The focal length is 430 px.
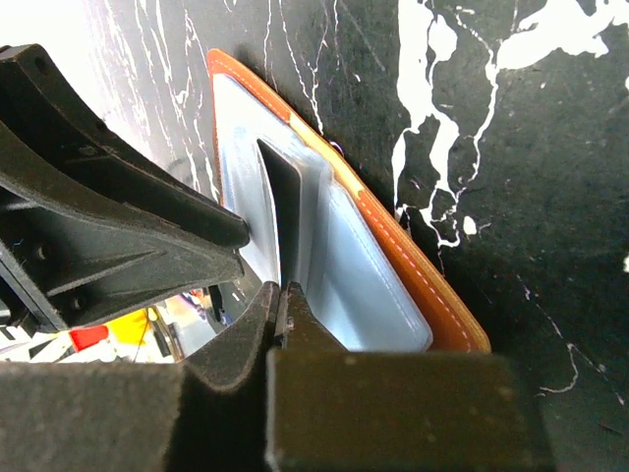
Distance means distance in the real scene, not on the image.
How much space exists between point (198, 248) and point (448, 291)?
96mm

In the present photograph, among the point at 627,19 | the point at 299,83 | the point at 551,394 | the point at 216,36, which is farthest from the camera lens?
the point at 216,36

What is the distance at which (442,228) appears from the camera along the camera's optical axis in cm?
11.4

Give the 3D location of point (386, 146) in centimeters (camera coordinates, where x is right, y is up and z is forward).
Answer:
(2.0, 2.5, 12.1)

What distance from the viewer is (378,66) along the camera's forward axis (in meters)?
0.112

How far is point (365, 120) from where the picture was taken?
124 millimetres

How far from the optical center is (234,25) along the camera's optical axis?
168 millimetres

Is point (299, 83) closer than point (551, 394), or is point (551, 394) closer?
point (551, 394)

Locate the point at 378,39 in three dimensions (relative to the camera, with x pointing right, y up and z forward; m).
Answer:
(0.016, 0.050, 0.109)

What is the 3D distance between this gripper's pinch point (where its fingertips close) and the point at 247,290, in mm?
146

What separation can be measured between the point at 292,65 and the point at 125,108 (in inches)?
13.28

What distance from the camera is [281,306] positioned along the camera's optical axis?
0.382ft

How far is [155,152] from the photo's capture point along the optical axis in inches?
14.63

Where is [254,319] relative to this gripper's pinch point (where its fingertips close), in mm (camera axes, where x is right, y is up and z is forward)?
(-3, -1, -45)

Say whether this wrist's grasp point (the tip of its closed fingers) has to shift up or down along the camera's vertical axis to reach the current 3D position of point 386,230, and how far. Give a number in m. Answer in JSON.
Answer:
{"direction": "up", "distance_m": 0.021}

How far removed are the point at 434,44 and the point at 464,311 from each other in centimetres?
6.6

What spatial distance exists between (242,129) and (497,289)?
0.371 feet

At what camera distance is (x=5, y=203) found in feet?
0.473

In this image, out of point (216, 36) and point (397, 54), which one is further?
point (216, 36)

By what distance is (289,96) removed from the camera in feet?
0.503

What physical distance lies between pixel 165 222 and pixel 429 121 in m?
0.105

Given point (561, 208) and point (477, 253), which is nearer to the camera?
point (561, 208)

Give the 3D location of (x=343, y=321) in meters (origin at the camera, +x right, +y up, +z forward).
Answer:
(0.011, -0.032, 0.161)

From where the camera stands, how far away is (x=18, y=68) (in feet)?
0.507

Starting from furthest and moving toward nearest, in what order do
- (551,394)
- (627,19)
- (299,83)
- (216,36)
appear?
(216,36) → (299,83) → (551,394) → (627,19)

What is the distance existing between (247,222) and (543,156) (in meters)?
0.141

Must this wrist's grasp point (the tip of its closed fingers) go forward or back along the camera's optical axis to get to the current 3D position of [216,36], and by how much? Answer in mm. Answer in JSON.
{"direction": "forward", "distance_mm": 37}
